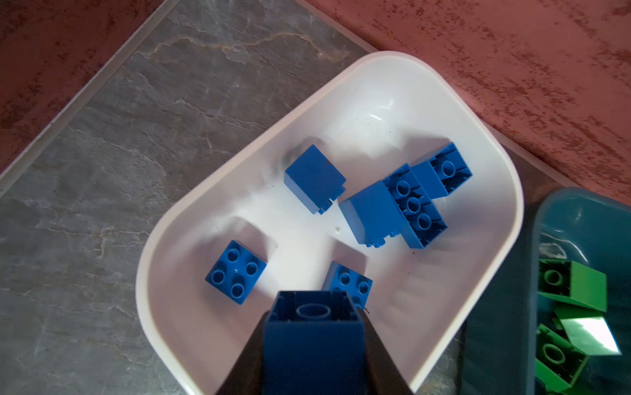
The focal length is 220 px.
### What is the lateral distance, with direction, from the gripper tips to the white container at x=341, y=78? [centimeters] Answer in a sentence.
Measured left/right from the fingertips, the white container at x=341, y=78 sits 2.2 centimeters right.

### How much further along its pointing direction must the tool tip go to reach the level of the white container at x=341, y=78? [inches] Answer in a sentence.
The white container at x=341, y=78 lies ahead of the gripper tips, along the gripper axis, by 4.4 inches.

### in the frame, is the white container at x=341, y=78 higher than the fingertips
Yes.

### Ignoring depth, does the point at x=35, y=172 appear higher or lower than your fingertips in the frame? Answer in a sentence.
In the frame, the point at x=35, y=172 appears higher than the fingertips.

